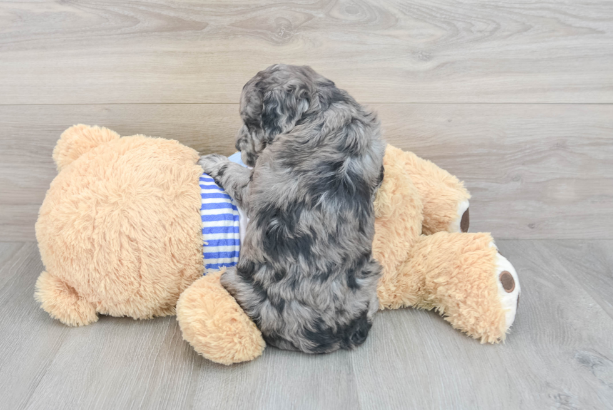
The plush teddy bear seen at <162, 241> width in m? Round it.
0.23 m
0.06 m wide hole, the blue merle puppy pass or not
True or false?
false
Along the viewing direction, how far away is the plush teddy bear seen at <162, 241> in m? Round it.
0.67 m
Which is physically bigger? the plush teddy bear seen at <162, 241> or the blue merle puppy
the plush teddy bear
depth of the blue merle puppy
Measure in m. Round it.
0.60 m
